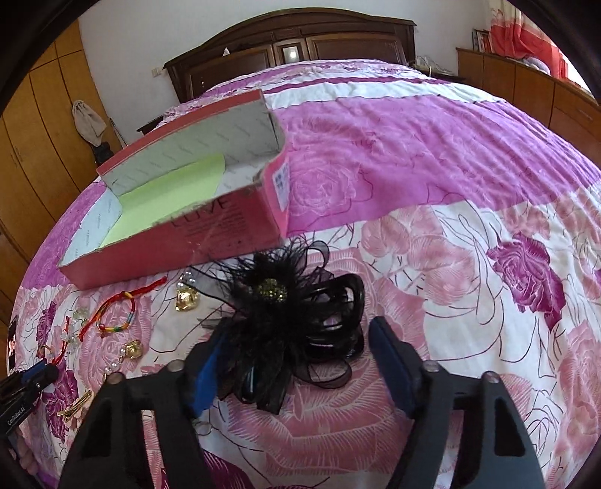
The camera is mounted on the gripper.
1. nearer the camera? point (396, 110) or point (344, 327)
point (344, 327)
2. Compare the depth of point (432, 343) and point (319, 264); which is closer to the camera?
point (432, 343)
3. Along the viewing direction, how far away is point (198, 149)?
about 23.8 cm
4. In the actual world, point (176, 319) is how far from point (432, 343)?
about 15.2 cm
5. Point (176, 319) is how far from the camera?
about 13.5 cm
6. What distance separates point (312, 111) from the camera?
about 34.5 cm
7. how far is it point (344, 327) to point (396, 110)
about 37.7 cm
